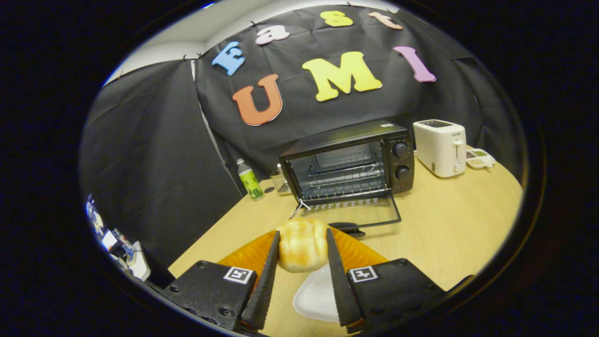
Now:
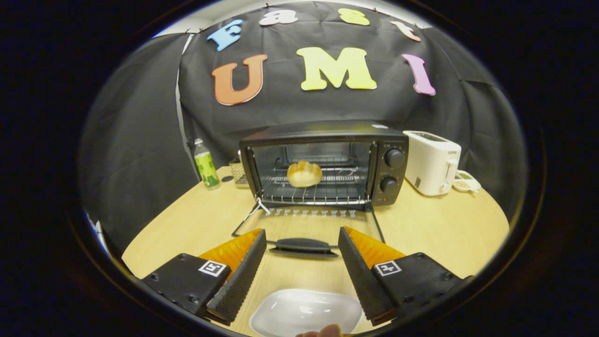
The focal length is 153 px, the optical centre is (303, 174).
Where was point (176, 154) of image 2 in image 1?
[217, 175]
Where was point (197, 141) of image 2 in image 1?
[239, 161]
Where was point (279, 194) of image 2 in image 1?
[315, 194]
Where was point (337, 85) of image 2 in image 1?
[347, 91]
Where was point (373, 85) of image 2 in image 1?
[379, 84]
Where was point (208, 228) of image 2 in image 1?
[260, 228]
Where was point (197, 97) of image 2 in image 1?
[225, 122]
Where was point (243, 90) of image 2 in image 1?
[266, 109]
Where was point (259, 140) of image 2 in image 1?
[293, 154]
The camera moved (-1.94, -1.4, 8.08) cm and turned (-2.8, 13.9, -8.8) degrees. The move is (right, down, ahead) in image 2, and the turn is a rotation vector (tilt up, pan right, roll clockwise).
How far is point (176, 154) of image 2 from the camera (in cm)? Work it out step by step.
In image 1: (217, 175)
Lens distortion: too large to triangulate
Depth by eye ≈ 58.3 cm
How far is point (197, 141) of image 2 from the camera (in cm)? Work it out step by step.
In image 1: (239, 161)
Lens distortion: too large to triangulate
Depth by eye ≈ 40.2 cm
